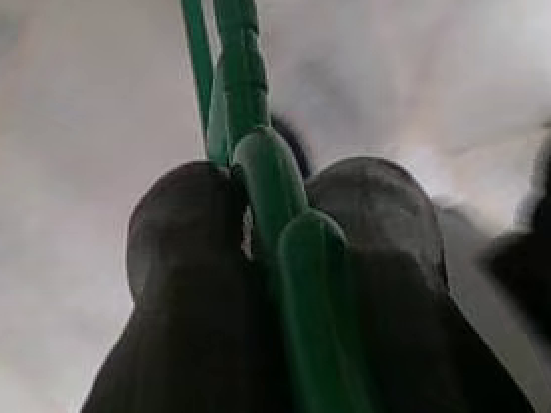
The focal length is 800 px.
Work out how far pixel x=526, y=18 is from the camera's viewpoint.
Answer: Around 0.58 m.
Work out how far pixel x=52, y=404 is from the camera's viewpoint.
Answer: Around 0.63 m.
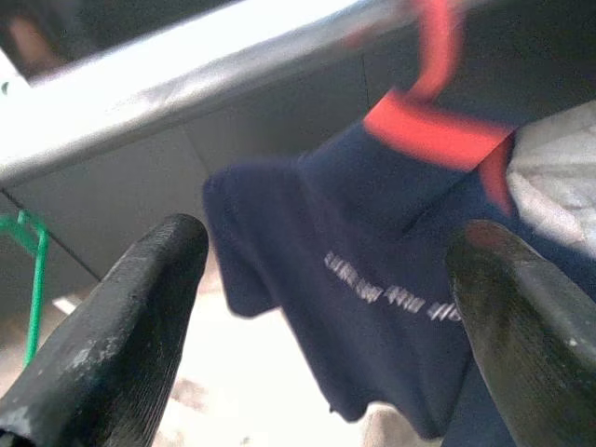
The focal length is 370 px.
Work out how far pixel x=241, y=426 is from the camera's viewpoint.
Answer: Around 0.82 m.
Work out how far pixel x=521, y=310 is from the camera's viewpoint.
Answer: Around 0.07 m.
